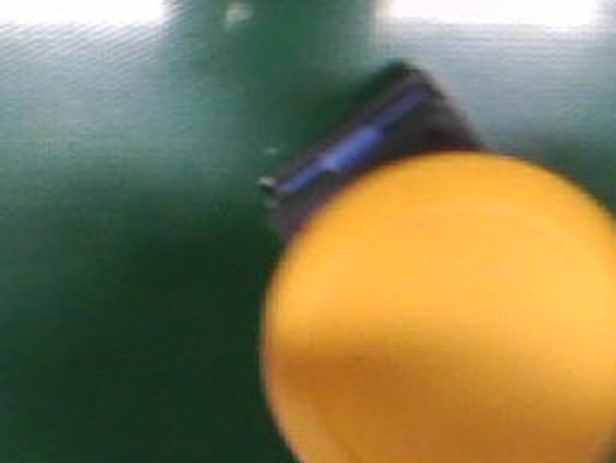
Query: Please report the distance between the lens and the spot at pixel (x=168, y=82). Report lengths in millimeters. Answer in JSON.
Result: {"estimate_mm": 184}
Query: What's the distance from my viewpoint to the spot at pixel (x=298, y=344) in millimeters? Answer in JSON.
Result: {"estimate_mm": 116}
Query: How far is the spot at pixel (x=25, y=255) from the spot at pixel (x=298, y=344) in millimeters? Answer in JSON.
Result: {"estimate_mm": 86}
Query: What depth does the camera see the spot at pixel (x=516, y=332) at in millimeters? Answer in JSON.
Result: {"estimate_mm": 114}
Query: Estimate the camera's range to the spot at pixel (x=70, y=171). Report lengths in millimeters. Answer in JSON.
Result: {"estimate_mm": 187}
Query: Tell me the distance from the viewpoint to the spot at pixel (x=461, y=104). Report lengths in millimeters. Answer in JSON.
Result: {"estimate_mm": 185}
